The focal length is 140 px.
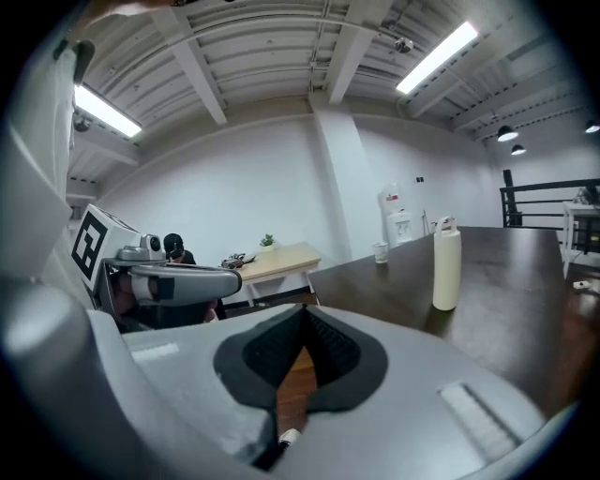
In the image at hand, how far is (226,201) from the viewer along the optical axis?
1.686m

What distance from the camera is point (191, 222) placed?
1.632 meters

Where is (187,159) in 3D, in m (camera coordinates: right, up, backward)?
(-1.643, 1.100, -1.534)

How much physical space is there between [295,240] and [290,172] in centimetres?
90.2

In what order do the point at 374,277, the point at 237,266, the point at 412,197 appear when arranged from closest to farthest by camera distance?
the point at 374,277 → the point at 237,266 → the point at 412,197

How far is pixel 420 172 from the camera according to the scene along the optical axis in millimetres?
2009

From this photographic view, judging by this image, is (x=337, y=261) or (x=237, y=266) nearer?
(x=237, y=266)

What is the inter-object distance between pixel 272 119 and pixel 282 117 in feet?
0.477

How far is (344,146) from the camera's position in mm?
1610

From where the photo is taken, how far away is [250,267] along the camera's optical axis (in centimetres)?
108.8

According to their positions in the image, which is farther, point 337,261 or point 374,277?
point 337,261

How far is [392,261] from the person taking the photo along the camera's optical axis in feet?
1.959

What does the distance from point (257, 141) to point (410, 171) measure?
8.222 feet

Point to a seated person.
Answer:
(175, 248)

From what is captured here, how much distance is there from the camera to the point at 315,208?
6.117ft

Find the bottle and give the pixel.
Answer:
(447, 267)

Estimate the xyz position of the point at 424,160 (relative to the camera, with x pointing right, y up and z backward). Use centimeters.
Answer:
(228.5, 144.7, -200.0)

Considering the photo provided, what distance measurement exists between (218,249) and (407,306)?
1.995m

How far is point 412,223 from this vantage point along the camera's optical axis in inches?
80.79
